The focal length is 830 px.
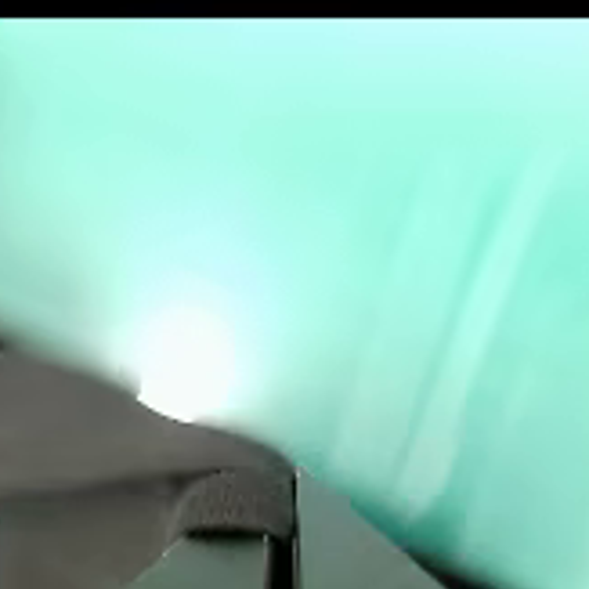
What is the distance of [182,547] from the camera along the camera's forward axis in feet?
0.395

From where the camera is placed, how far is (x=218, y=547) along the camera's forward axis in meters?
0.121

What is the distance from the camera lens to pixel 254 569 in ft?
0.378

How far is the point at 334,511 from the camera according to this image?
0.138 m

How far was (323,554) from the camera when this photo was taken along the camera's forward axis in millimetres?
119

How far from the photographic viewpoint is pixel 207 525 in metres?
0.128

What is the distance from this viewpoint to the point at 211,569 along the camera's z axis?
0.113 m
